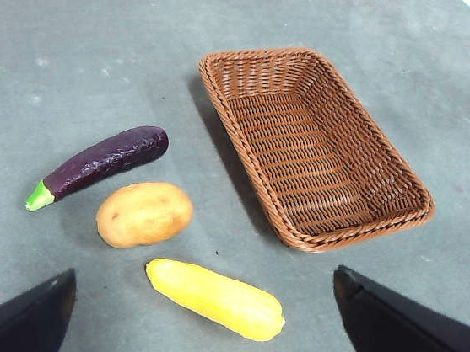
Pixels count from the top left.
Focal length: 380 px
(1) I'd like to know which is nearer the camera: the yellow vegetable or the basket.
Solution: yellow vegetable
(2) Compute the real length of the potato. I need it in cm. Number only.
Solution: 9.6
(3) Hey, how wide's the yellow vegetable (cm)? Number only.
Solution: 4.2
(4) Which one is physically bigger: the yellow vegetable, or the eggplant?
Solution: eggplant
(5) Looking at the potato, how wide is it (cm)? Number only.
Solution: 6.1
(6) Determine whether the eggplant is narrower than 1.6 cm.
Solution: no
